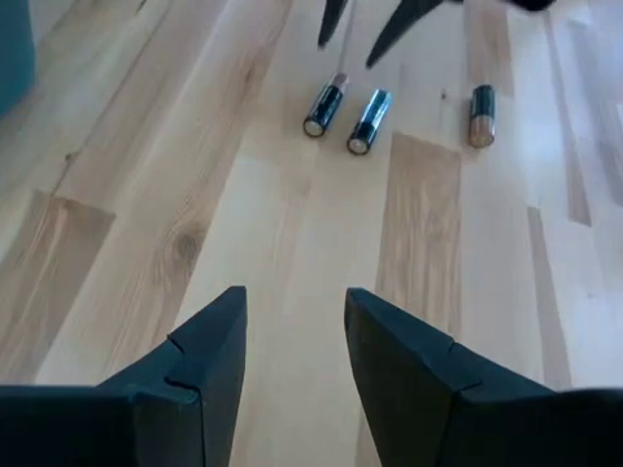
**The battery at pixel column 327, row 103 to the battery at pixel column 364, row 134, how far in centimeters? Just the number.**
2.9

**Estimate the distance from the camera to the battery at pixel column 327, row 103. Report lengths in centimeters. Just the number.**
24.9

